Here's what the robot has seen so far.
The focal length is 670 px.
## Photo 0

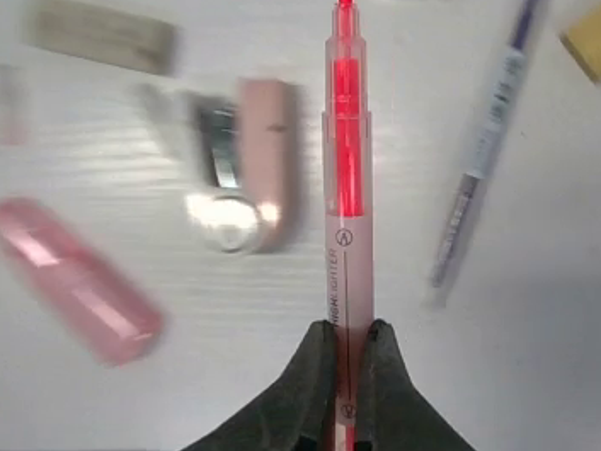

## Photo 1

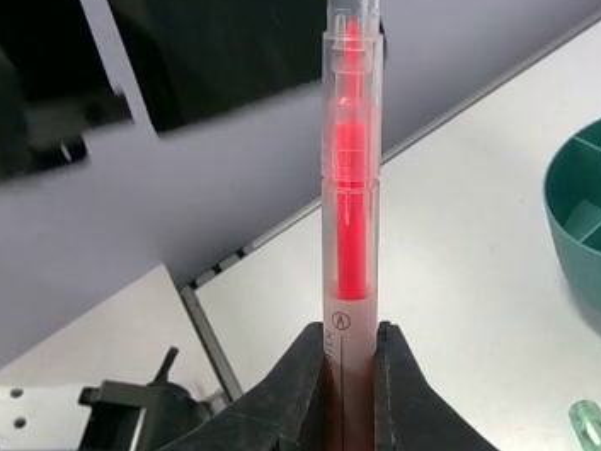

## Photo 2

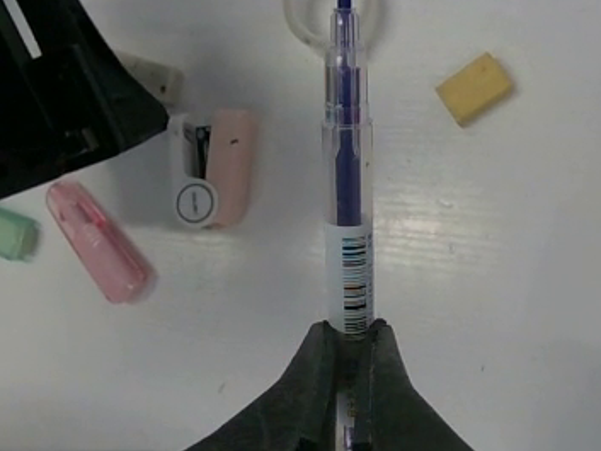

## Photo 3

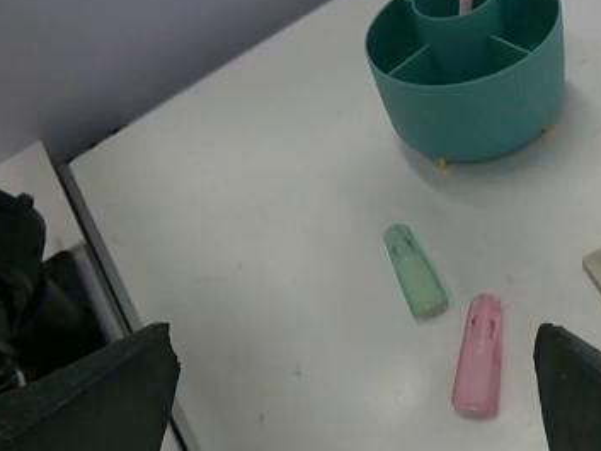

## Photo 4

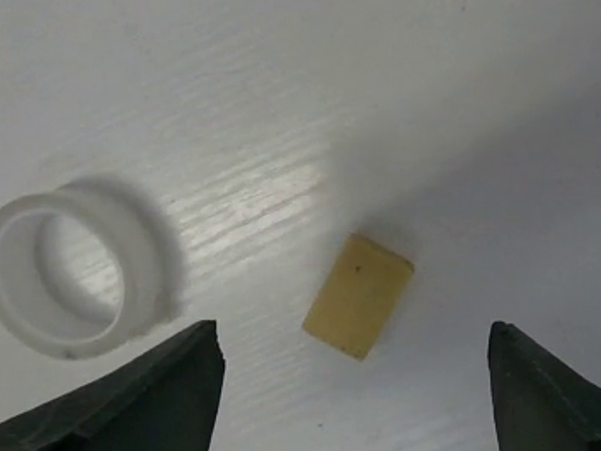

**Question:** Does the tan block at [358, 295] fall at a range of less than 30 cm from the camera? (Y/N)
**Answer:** Y

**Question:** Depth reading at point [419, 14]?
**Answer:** 19.3 cm

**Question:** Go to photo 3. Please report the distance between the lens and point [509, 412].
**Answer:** 39.1 cm

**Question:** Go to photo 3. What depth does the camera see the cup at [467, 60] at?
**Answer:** 48.7 cm

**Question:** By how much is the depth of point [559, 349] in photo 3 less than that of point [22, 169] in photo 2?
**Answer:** 18.7 cm

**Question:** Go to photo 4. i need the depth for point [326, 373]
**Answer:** 21.5 cm

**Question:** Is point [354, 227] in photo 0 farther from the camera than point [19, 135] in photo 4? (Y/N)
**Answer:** N

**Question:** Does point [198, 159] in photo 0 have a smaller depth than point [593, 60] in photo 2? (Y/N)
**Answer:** Y

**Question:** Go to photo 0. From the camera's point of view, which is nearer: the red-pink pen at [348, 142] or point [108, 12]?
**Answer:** the red-pink pen at [348, 142]

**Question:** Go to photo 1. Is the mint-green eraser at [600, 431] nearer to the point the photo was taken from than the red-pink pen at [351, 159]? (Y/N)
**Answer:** N

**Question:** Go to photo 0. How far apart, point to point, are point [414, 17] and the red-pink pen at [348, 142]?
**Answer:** 13.7 cm

